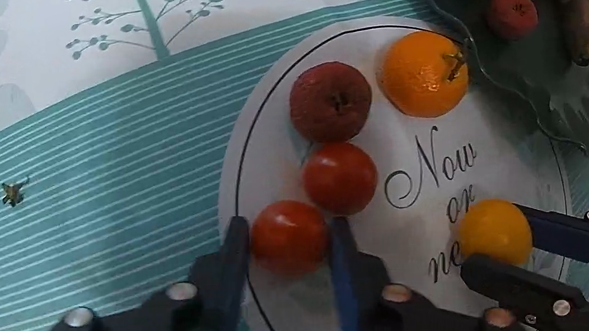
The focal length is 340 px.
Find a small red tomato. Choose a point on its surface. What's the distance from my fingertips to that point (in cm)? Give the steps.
Where the fingertips would meet: pixel (282, 230), depth: about 13.1 cm
Small red tomato: pixel (339, 175), depth: about 12.0 cm
Ahead = object depth - fingertip depth = 12.0 - 13.1 = -1.1 cm
Right of the fingertips: about 2.0 cm
Down from the fingertips: about -2.3 cm
Distance = sqrt(ahead^2 + right^2 + down^2) = sqrt((-1.1)^2 + 2.0^2 + (-2.3)^2) = 3.2 cm
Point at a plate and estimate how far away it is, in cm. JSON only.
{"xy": [566, 94], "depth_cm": 17.6}
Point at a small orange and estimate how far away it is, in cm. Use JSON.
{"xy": [423, 76], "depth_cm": 13.0}
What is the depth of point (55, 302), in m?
0.107
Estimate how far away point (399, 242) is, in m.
0.136
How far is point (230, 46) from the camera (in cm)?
15.6
